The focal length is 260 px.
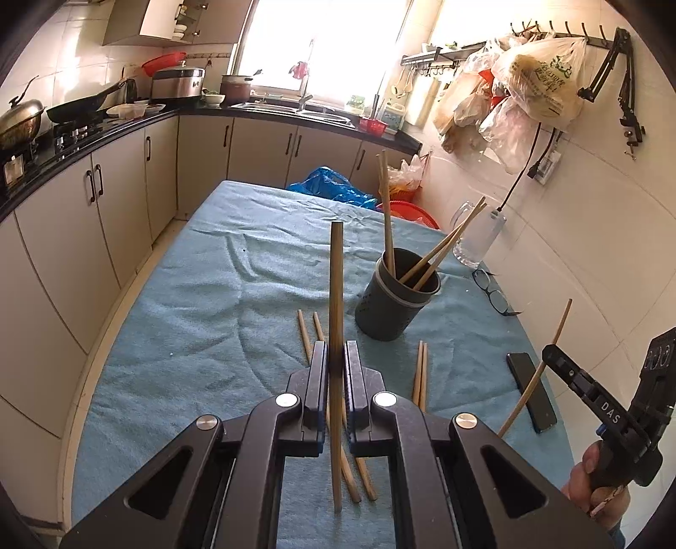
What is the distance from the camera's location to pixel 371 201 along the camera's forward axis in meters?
0.810

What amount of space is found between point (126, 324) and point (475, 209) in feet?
1.510

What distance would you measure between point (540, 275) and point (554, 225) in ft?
0.483

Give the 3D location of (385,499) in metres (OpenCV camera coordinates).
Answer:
(0.048, 0.213, 0.184)

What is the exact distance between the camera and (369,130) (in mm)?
1359

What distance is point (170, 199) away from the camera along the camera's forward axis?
1.343 metres

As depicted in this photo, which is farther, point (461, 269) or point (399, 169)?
point (399, 169)

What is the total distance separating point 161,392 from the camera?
0.656ft

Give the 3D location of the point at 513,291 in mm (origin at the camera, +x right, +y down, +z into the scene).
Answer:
(526, 29, 639)

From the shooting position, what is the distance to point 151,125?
32.97 inches

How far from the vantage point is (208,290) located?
31.6 cm

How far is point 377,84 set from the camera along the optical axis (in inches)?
60.34

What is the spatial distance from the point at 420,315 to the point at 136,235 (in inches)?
53.02

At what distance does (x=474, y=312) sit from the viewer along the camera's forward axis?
45.2 cm

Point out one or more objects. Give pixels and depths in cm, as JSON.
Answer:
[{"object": "holder", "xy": [391, 300], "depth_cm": 29.4}]

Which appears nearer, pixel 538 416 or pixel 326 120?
pixel 538 416

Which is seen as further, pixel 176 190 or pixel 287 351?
pixel 176 190

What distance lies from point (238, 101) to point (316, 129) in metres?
0.664
